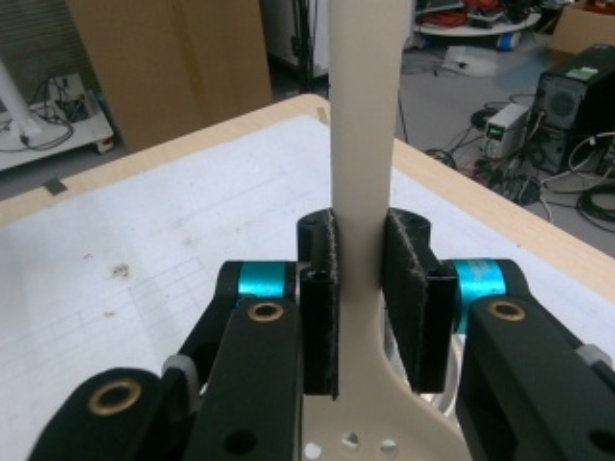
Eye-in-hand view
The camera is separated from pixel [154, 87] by 6.0 ft.
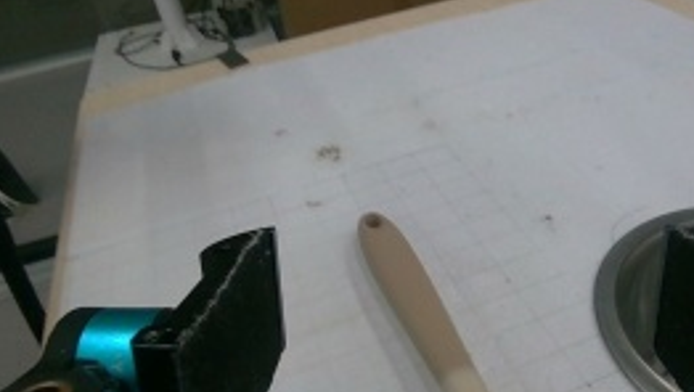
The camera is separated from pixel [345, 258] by 1.0 ft.
